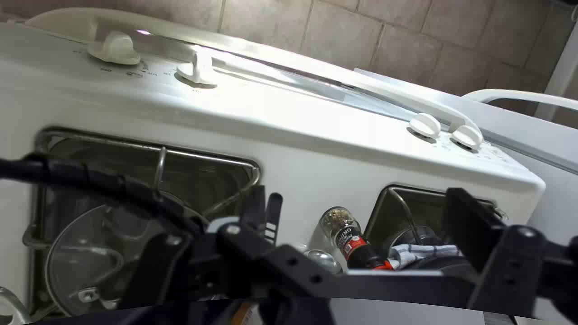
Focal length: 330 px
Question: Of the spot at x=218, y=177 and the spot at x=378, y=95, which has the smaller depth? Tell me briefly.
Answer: That would be the spot at x=218, y=177.

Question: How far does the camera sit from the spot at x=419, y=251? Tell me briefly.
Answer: Depth: 47.6 centimetres.

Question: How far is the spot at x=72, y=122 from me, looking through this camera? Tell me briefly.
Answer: Approximately 32.7 centimetres.

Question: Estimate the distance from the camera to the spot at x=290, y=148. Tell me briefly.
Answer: Around 39.8 centimetres.

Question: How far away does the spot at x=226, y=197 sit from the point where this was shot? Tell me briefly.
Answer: The spot at x=226, y=197 sits about 40.1 centimetres away.

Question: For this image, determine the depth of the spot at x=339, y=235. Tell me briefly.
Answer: 43.6 centimetres.

